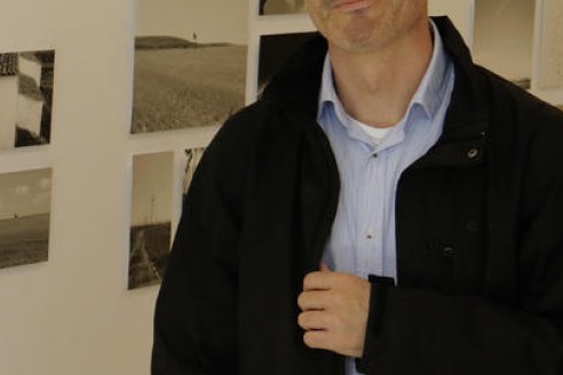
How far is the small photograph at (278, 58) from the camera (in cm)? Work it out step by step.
Edge pixels: (312, 32), (258, 91)
Real size ≈ 14.8 cm
Apparent size = √((312 − 258)² + (91 − 32)²) = 80 px
Focal length ≈ 1930 px
Depth = focal length × real size / apparent size = 1930 × 14.8 / 80 = 357.1 cm
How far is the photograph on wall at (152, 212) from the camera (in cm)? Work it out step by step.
Edge pixels: (155, 153), (149, 286)
Real size ≈ 23.6 cm
Apparent size = √((155 − 149)² + (286 − 153)²) = 133 px
Depth = focal length × real size / apparent size = 1930 × 23.6 / 133 = 342.5 cm
